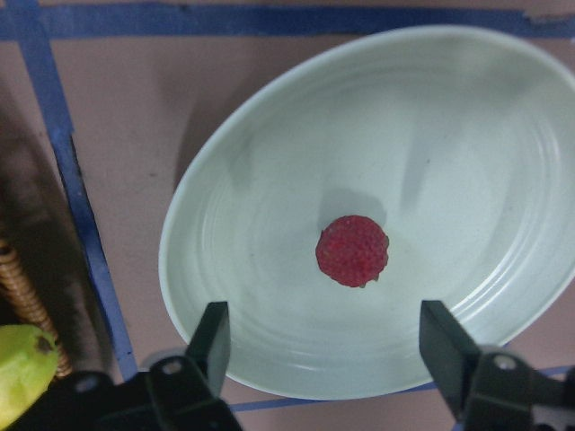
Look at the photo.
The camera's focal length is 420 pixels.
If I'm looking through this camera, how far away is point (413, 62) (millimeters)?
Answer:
143 millimeters
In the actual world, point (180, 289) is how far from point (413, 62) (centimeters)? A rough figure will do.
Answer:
13 centimeters
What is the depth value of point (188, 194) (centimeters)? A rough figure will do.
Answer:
15 centimeters
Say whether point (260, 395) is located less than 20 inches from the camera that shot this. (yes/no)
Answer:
Yes
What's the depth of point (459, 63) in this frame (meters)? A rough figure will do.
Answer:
0.15 meters
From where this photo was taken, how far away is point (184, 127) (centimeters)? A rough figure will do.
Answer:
16 centimeters
